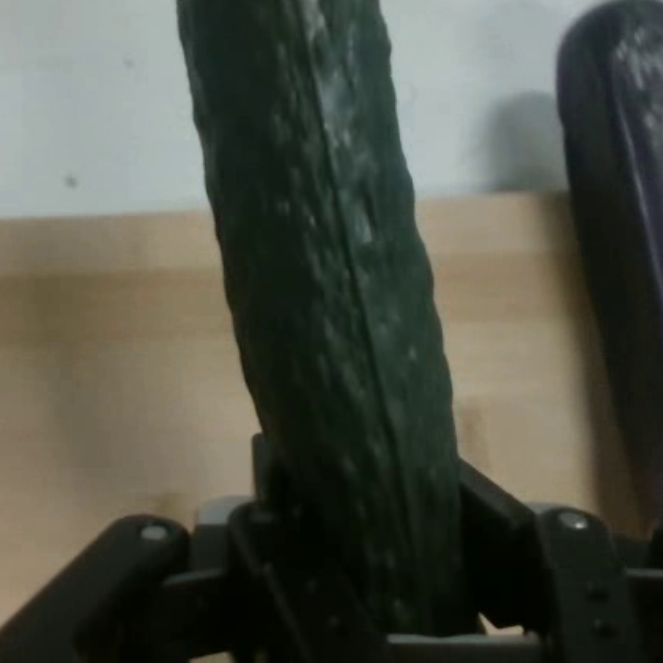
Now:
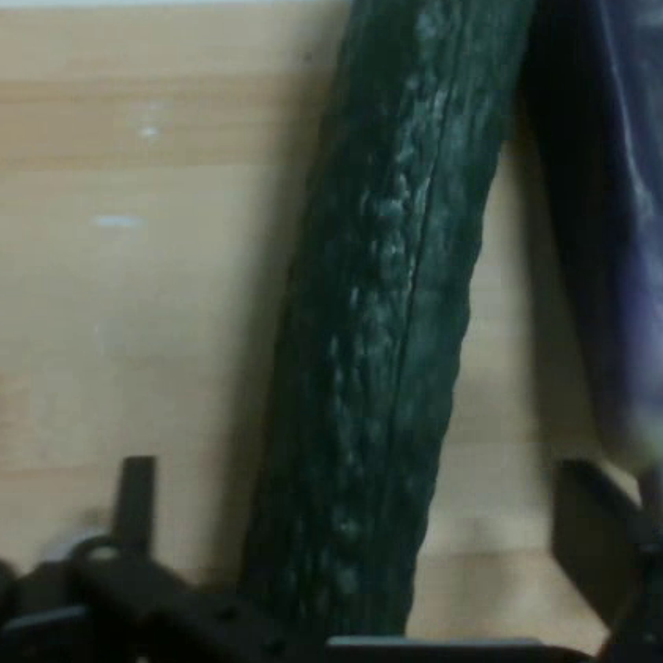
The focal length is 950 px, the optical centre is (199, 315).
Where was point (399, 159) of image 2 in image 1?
moved
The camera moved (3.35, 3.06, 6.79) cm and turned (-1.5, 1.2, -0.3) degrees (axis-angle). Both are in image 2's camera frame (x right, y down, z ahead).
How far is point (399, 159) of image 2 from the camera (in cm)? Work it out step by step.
Match in image 1: it moved, so can't triangulate
Estimated depth ≈ 17.7 cm
